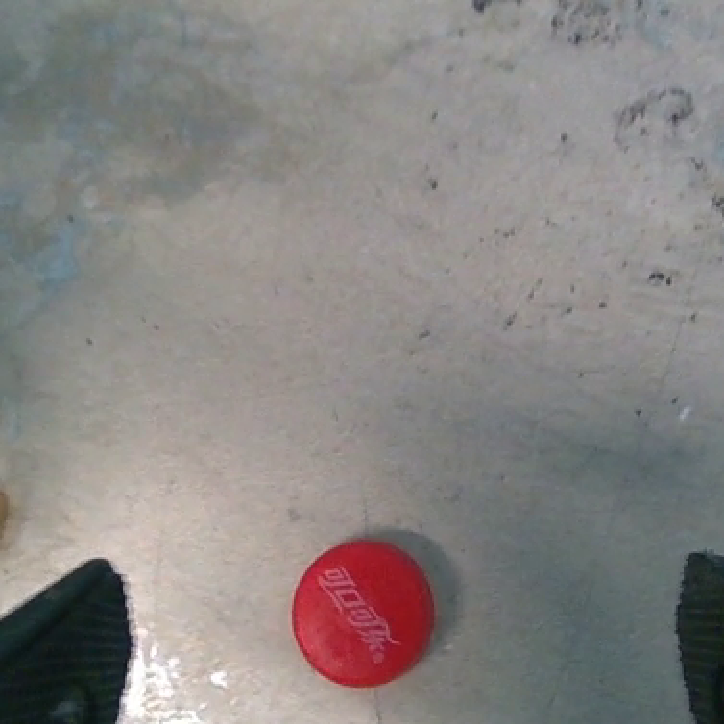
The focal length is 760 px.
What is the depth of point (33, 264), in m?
0.201
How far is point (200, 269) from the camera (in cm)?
19.6
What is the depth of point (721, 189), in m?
0.189
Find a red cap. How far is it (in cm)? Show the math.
Pixel: (363, 603)
Edges: (362, 540), (362, 686)
Apparent size = 686 - 540 = 146 px
Physical size ≈ 2.9 cm
Depth = focal length · physical size / apparent size = 760 · 2.9 / 146 = 15.1 cm
